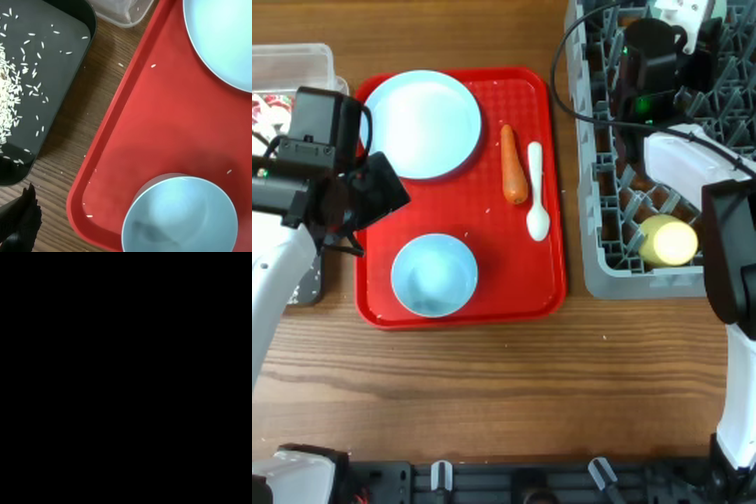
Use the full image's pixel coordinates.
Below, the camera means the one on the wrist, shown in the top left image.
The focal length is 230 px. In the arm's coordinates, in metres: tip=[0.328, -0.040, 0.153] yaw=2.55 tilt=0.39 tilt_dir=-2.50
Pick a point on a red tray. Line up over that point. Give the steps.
Red tray: at (154, 112)
Spot straight below the gripper: (127, 143)
Offset right in the picture ≈ 0.031 m
Offset up in the picture ≈ 0.035 m
Picture right, in the arm's axes = (cos(yaw), sin(yaw)) = (cos(2.55), sin(2.55)) = (-0.830, 0.558)
Picture up, in the arm's axes = (-sin(yaw), cos(yaw)) = (-0.558, -0.830)
Move = offset right × picture right + offset up × picture up = 0.031 × (-0.830, 0.558) + 0.035 × (-0.558, -0.830) = (-0.045, -0.012) m
New position = tip + move = (0.328, -0.040) + (-0.045, -0.012) = (0.283, -0.052) m
Length of the move = √((-0.045)² + (-0.012)²) = 0.047 m
Lined up to begin with (within 0.02 m)? 0.047 ≥ 0.02, so no
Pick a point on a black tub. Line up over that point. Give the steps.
Black tub: at (57, 42)
Spot straight below the gripper: (127, 143)
Offset right in the picture ≈ -0.073 m
Offset up in the picture ≈ 0.107 m
Picture right, in the arm's axes = (cos(yaw), sin(yaw)) = (cos(2.55), sin(2.55)) = (-0.830, 0.558)
Picture up, in the arm's axes = (-sin(yaw), cos(yaw)) = (-0.558, -0.830)
Move = offset right × picture right + offset up × picture up = -0.073 × (-0.830, 0.558) + 0.107 × (-0.558, -0.830) = (0.001, -0.130) m
New position = tip + move = (0.328, -0.040) + (0.001, -0.130) = (0.329, -0.170) m
Length of the move = √(0.001² + (-0.130)²) = 0.130 m
Lined up to begin with (within 0.02 m)? 0.130 ≥ 0.02, so no
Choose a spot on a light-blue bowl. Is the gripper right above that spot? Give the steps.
Light-blue bowl: at (179, 217)
Spot straight below the gripper: (127, 143)
Offset right in the picture ≈ 0.062 m
Offset up in the picture ≈ -0.090 m
Picture right, in the arm's axes = (cos(yaw), sin(yaw)) = (cos(2.55), sin(2.55)) = (-0.830, 0.558)
Picture up, in the arm's axes = (-sin(yaw), cos(yaw)) = (-0.558, -0.830)
Move = offset right × picture right + offset up × picture up = 0.062 × (-0.830, 0.558) + (-0.090) × (-0.558, -0.830) = (-0.001, 0.109) m
New position = tip + move = (0.328, -0.040) + (-0.001, 0.109) = (0.327, 0.069) m
Length of the move = √((-0.001)² + 0.109²) = 0.109 m
Lined up (within 0.02 m)? 0.109 ≥ 0.02, so no
